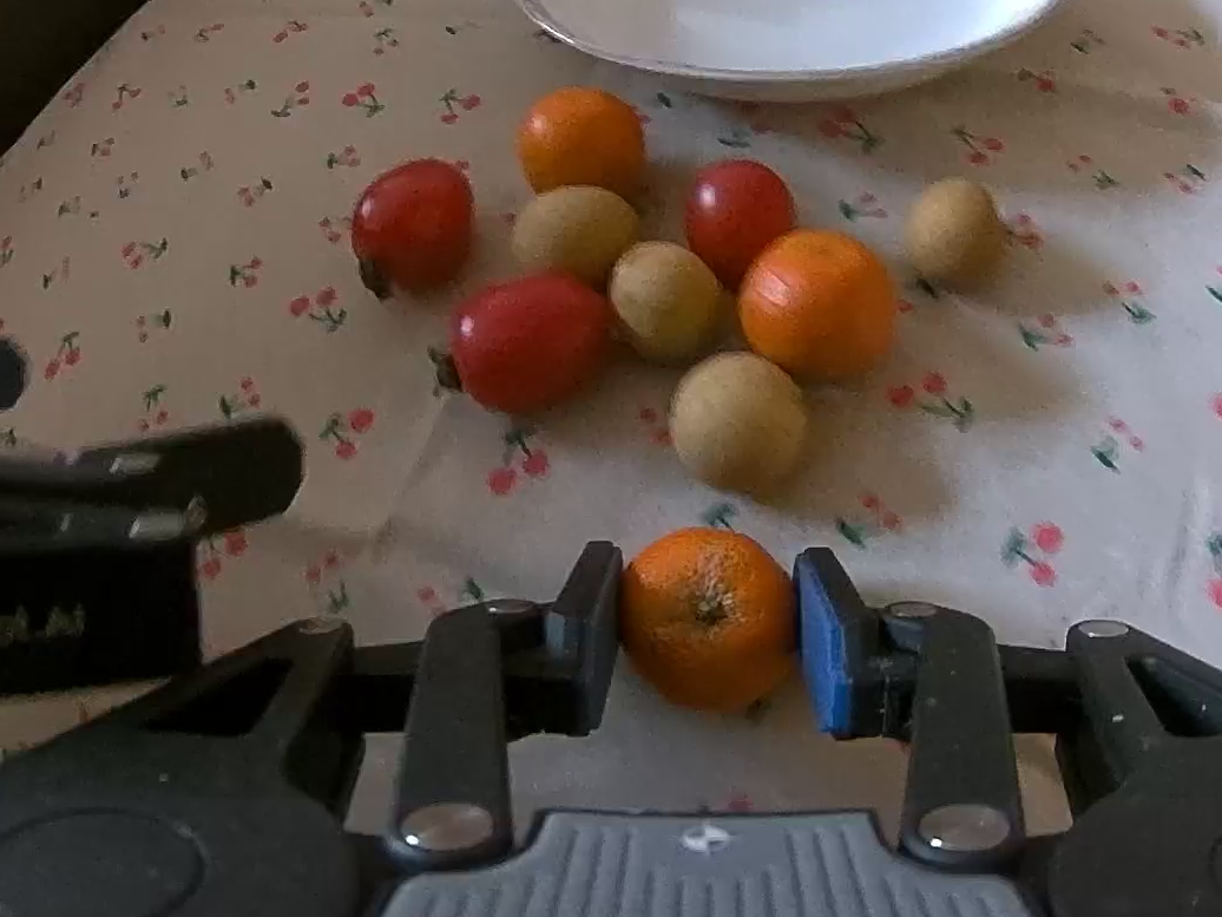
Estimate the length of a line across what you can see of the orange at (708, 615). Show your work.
Actual span ≈ 3.0 cm
Edge pixels: (708, 526), (708, 713)
Apparent span = 713 - 526 = 187 px
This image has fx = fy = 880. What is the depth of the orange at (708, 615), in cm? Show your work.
Distance = focal length × actual span / apparent span = 880 × 3.0 / 187 = 14.1 cm
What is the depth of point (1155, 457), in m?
0.182
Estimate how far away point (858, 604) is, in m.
0.114
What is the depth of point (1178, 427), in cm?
18.5
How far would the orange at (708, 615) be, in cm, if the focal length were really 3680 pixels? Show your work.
Distance = focal length × actual span / apparent span = 3680 × 3.0 / 187 = 59.0 cm
